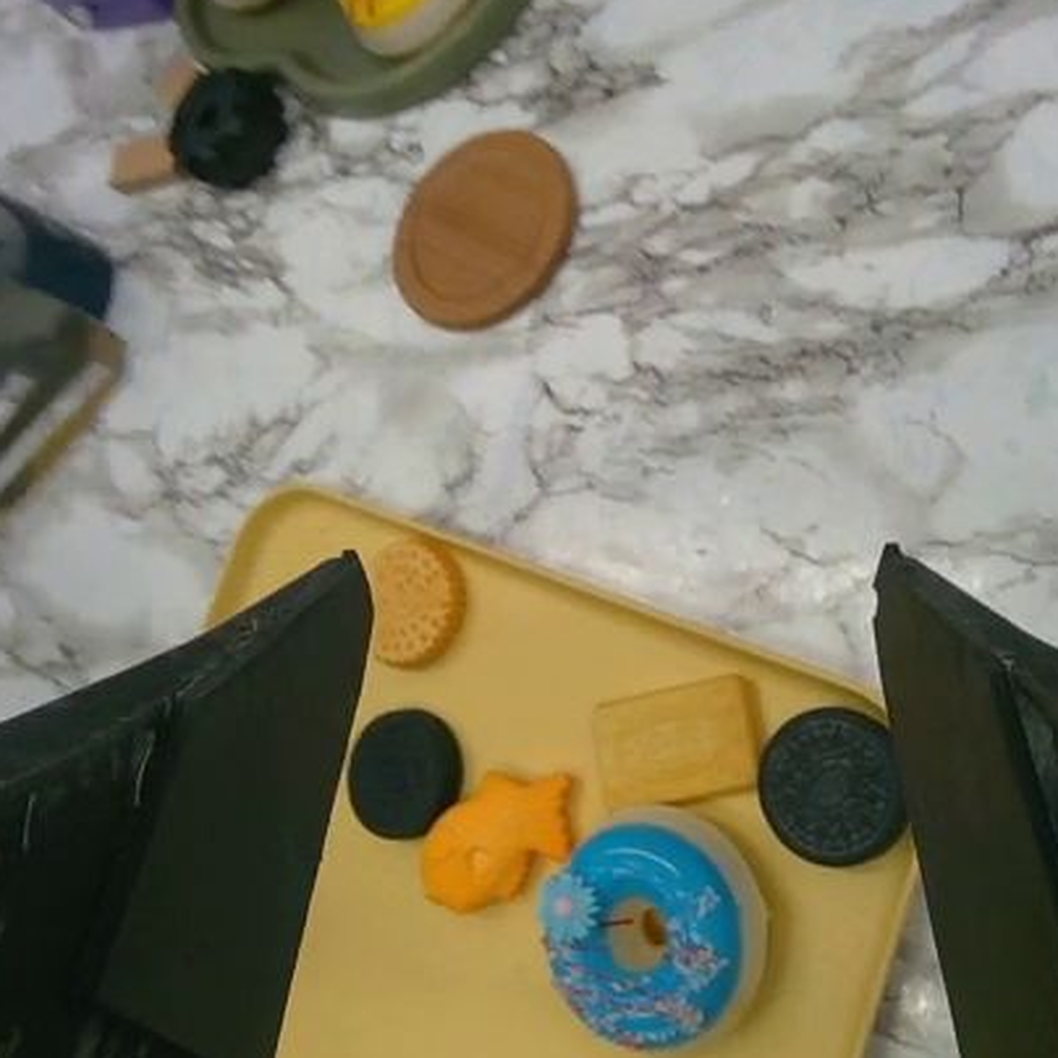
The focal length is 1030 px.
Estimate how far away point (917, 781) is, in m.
0.126
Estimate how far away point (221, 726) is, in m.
0.099
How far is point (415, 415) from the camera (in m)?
0.430
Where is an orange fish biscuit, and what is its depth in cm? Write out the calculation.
Location: (477, 849)
Edge pixels: (497, 773), (497, 899)
Size in pixels = 899 − 773 = 126 px
True size ≈ 4.1 cm
Depth = focal length × true size / size in pixels = 1030 × 4.1 / 126 = 33.5 cm
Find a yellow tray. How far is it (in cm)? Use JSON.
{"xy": [407, 988], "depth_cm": 36.0}
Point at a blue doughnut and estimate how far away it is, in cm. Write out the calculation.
Location: (658, 857)
Edge pixels: (554, 981), (753, 881)
Size in pixels = √((753 − 554)² + (981 − 881)²) = 223 px
True size ≈ 6.6 cm
Depth = focal length × true size / size in pixels = 1030 × 6.6 / 223 = 30.5 cm
